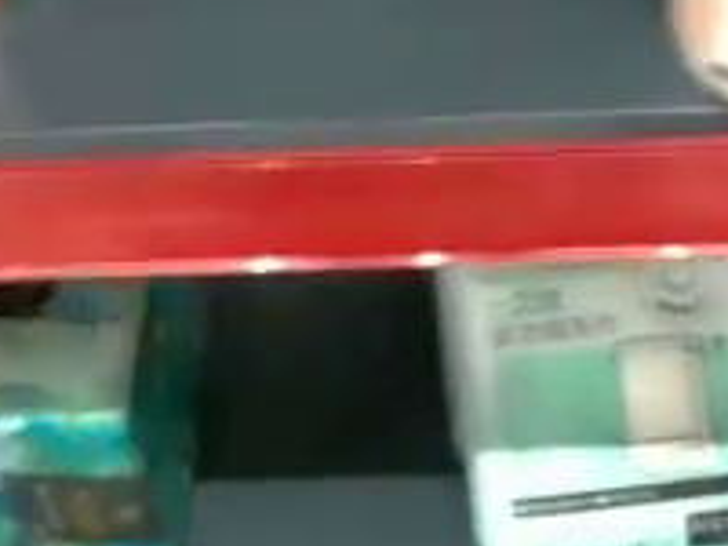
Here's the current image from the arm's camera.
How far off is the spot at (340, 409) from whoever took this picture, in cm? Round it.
around 75 centimeters
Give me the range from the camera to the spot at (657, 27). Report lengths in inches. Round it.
around 15 inches
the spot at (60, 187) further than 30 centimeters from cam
yes
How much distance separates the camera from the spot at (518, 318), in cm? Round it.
around 67 centimeters
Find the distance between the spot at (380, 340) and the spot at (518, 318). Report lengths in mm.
around 130 millimeters
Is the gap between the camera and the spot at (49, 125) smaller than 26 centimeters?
no
